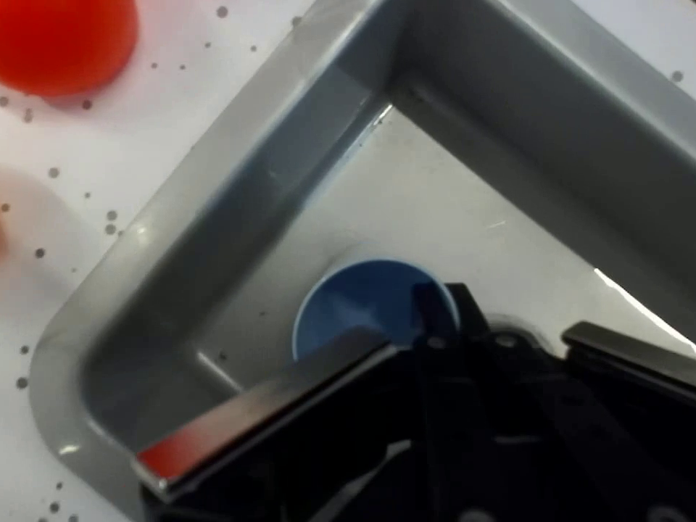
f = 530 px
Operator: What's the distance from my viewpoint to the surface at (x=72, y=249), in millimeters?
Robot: approximately 149 mm
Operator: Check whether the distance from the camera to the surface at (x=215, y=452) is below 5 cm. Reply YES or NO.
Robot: NO
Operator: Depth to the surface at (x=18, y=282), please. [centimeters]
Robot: approximately 14.9 cm
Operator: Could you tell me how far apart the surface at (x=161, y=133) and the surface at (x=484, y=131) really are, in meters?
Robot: approximately 0.119 m
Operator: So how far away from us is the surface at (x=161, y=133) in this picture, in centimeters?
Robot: approximately 15.0 cm
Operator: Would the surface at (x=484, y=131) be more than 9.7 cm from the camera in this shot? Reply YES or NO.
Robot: YES
